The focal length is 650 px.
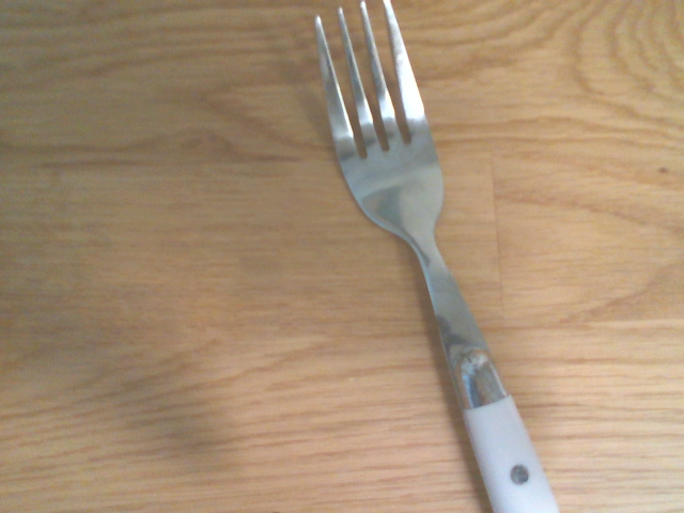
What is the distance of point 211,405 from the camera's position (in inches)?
6.84

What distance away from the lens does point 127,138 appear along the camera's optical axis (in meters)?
0.181

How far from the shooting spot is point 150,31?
186 mm

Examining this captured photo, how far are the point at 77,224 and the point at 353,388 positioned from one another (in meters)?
0.087

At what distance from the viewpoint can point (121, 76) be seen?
0.184 meters

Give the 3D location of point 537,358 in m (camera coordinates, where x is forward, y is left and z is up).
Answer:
(0.182, -0.054, -0.030)

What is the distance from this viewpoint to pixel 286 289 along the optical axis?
179 mm

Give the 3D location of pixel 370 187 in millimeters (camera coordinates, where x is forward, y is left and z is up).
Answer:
(183, -8, 18)

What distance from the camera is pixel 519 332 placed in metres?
0.182

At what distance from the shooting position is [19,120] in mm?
180

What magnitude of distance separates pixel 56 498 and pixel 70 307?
0.049 m

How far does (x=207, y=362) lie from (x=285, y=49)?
3.61 inches

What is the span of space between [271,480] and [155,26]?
0.130m

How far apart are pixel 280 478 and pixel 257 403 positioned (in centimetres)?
2.0

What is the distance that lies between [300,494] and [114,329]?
6.6 cm

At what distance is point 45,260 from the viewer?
6.90 inches

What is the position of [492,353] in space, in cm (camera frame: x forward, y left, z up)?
(18.1, -4.1, -2.9)

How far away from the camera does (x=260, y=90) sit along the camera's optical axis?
18.6 cm
